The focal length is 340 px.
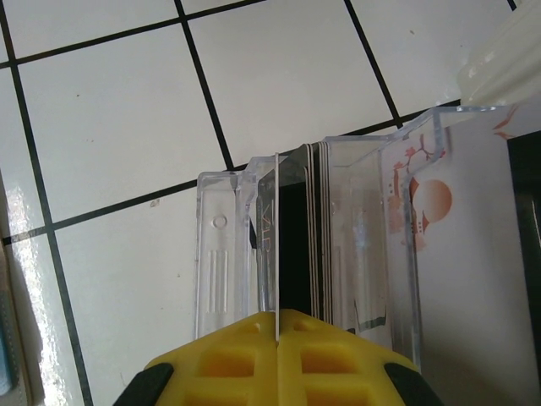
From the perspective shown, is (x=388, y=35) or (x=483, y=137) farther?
(x=388, y=35)

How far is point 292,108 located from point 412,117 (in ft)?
0.231

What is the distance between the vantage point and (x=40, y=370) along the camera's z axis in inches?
6.34

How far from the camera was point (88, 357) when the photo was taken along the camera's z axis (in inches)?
6.42

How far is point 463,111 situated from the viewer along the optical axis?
0.091 meters

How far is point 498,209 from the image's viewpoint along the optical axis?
0.269 ft

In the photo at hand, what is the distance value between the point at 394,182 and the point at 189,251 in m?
0.110

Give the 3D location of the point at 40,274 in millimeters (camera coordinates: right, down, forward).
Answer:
(-117, 35, 169)

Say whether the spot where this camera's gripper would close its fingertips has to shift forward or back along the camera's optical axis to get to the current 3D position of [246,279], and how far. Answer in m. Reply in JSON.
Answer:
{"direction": "forward", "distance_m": 0.077}

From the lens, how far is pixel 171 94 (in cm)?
18.9

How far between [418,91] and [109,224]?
18.9 centimetres

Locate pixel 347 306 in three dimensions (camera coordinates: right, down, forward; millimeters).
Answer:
(24, 31, 102)

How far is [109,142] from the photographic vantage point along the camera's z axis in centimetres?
18.2

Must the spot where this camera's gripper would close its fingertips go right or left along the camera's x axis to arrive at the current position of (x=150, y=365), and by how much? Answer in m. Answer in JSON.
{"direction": "left", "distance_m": 0.025}

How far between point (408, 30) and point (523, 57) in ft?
0.241

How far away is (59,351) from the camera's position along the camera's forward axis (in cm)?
16.3

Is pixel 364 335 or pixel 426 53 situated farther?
pixel 426 53

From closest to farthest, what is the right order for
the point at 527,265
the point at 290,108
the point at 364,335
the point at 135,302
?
1. the point at 527,265
2. the point at 364,335
3. the point at 135,302
4. the point at 290,108

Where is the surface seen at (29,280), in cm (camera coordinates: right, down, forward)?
(-12.3, 3.8, 16.8)

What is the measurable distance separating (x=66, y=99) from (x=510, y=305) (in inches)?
8.63

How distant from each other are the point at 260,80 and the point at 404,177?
0.388 feet

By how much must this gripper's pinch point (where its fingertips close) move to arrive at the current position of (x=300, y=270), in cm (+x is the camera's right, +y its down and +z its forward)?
(0.7, -1.5, 0.9)

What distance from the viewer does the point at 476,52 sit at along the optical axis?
0.599ft

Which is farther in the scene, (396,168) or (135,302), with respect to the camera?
(135,302)

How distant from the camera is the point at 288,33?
0.652ft

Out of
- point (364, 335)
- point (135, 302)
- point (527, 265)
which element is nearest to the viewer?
point (527, 265)

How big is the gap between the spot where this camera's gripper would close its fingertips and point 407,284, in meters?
0.041
